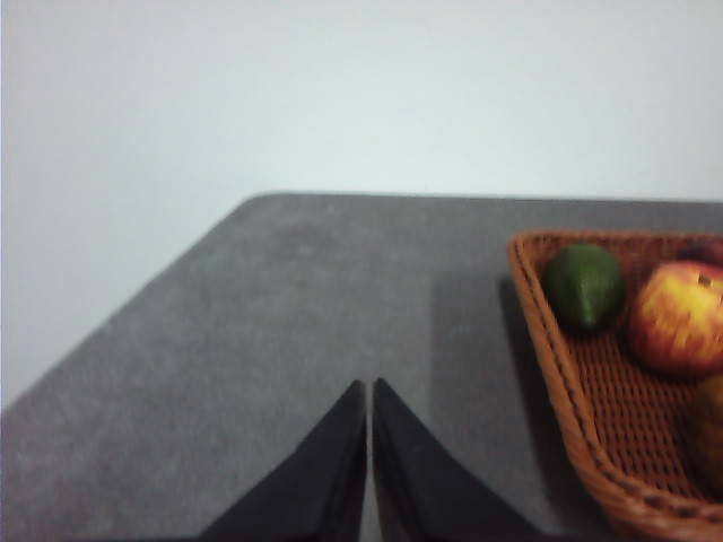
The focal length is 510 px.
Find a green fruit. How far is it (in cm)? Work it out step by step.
Location: (584, 286)
Endpoints: (571, 245), (600, 332)
Size in the image = √((600 - 571)² + (332 - 245)²) = 92 px
Actual size ≈ 7.2 cm
Distance from the camera = focal length · actual size / size in the image = 510 · 7.2 / 92 = 39.9 cm
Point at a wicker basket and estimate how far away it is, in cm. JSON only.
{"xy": [589, 418], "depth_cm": 23.4}
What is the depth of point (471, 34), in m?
0.636
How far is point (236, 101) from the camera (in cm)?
69.2
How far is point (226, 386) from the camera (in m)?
0.351
